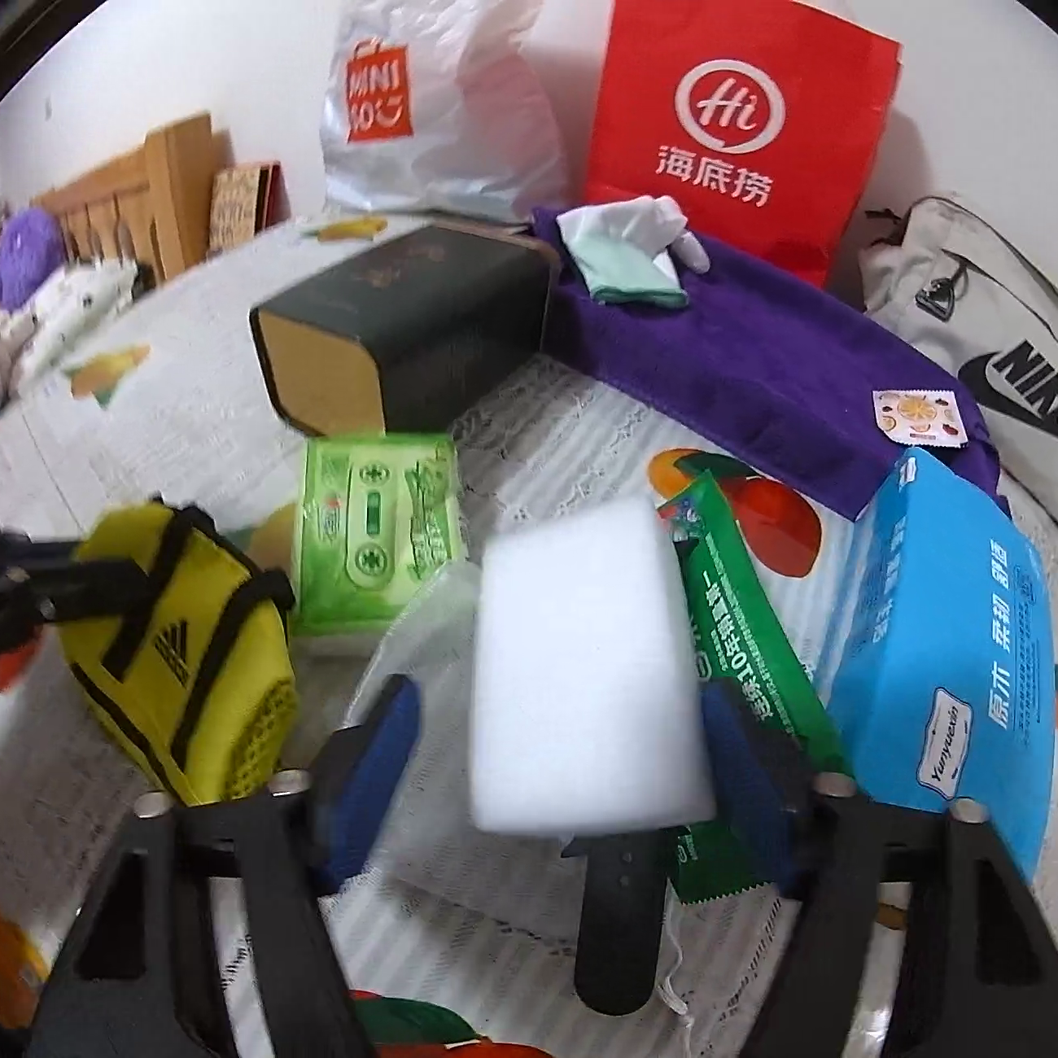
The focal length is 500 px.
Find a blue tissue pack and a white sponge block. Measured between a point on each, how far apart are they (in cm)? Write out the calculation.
Blue tissue pack: at (937, 655), depth ≈ 11.0 cm
White sponge block: at (584, 732), depth ≈ 9.8 cm
Offset in the image plane ≈ 10.1 cm
Depth offset = 11.0 - 9.8 = 1.2 cm
Distance = √(offset in the image plane² + depth offset²) = √(10.1² + 1.2²) = 10.2 cm
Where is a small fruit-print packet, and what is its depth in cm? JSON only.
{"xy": [910, 417], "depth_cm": 26.3}
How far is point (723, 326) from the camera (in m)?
0.300
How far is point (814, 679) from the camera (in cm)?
15.9
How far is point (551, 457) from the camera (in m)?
0.211
